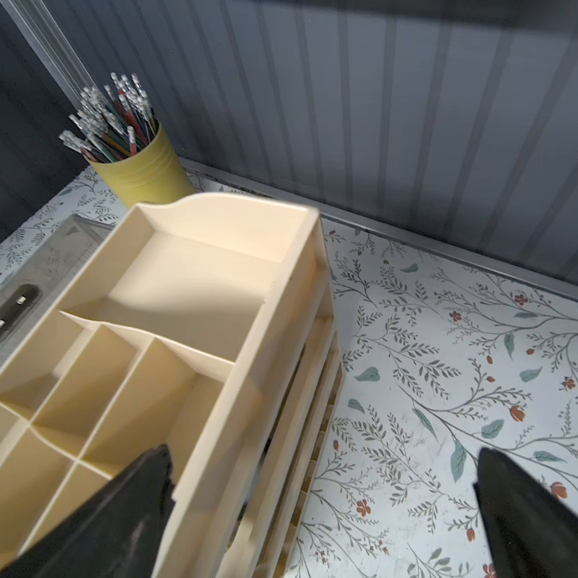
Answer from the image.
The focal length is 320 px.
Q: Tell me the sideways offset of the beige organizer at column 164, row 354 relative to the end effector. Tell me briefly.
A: Something like 10.1 centimeters to the left.
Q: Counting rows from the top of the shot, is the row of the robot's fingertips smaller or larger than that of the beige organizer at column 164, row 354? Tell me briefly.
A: The row number is larger for the robot's fingertips.
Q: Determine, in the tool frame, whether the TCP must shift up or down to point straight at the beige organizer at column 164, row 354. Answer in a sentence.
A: Move down.
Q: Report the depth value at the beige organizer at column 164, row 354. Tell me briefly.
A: Roughly 20.0 centimeters from the viewpoint.
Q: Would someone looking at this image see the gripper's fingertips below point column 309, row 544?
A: No.
